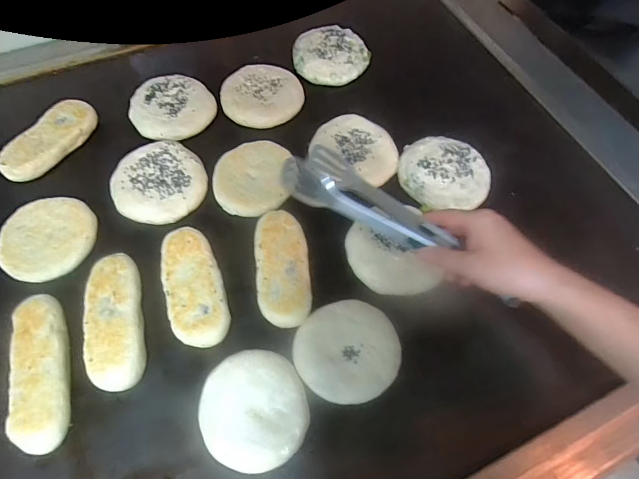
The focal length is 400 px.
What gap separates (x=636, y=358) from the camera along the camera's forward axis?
0.32 metres

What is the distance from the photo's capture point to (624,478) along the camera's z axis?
1260 mm

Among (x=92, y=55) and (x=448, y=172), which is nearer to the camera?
(x=448, y=172)

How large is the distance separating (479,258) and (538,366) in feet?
0.63

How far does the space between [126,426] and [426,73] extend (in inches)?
26.86

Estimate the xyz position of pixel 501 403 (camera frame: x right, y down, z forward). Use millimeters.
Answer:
(199, 180, 438)

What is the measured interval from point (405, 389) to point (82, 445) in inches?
13.33

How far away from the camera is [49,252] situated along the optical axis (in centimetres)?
47.6

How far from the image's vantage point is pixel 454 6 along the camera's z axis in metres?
0.77

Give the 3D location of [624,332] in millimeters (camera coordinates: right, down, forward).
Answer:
(243, 74, 320)

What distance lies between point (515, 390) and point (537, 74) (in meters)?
0.57

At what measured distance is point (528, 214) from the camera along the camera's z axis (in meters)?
0.57

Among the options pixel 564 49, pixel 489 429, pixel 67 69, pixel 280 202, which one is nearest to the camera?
pixel 489 429

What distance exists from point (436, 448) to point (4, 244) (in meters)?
0.55

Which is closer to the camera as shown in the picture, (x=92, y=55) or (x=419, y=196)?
(x=419, y=196)

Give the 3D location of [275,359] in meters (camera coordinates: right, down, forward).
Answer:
(-0.048, 0.129, 0.430)

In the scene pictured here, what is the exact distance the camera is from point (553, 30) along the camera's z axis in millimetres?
1040

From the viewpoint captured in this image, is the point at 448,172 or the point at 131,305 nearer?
the point at 131,305

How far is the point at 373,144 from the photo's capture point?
1.884 feet

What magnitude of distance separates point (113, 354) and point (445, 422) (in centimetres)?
35.7

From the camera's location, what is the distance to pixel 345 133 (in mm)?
582

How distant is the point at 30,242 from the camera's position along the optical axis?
0.48 metres

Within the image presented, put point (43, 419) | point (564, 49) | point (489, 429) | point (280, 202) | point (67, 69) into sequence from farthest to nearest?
point (564, 49)
point (67, 69)
point (280, 202)
point (489, 429)
point (43, 419)
